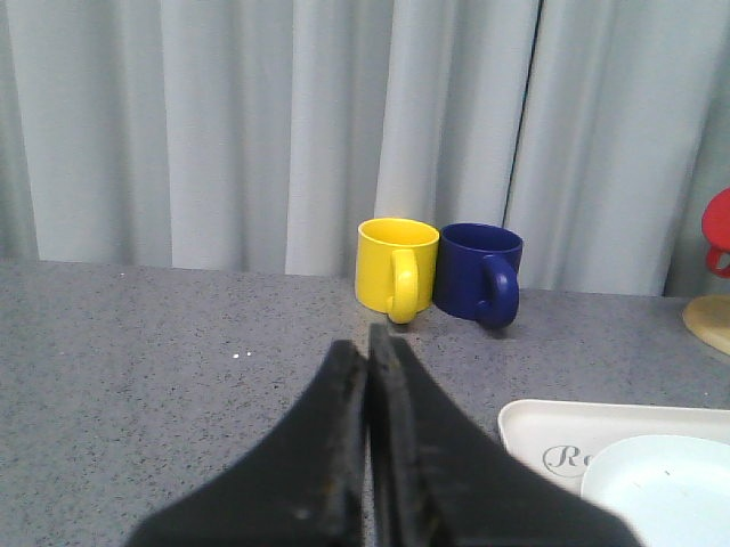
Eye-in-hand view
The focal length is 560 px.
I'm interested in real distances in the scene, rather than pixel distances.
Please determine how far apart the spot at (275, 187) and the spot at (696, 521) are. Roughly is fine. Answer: ~51 centimeters
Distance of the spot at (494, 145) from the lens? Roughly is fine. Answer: ~62 centimeters
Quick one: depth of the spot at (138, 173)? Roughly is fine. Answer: ~67 centimeters
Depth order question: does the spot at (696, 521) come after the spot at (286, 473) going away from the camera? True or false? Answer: true
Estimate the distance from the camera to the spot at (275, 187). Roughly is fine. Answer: ~67 centimeters
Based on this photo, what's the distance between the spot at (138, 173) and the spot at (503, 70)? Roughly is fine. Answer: ~43 centimeters
